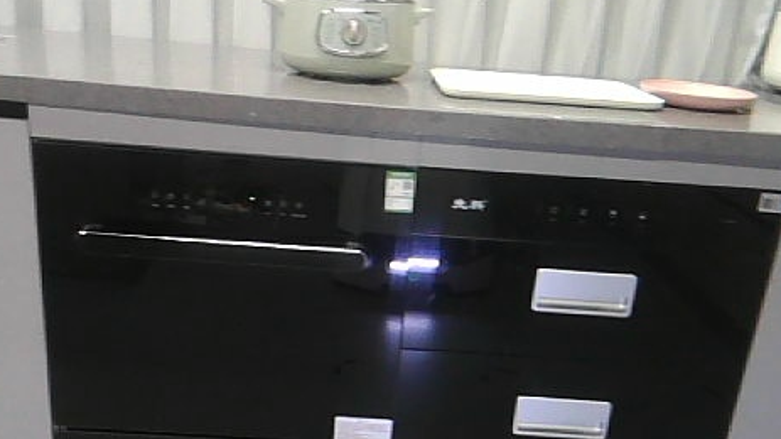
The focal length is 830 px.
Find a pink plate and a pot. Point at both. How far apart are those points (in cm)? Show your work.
Pink plate: pixel (678, 93), depth ≈ 142.3 cm
Pot: pixel (356, 36), depth ≈ 136.8 cm
Offset across the image ≈ 55.3 cm
Depth offset = 142.3 − 136.8 = 5.5 cm
Distance = √(offset across the image² + depth offset²) = √(55.3² + 5.5²) = 55.6 cm
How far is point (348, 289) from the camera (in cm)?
134.9
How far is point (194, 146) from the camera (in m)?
1.256
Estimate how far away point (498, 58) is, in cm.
183.0
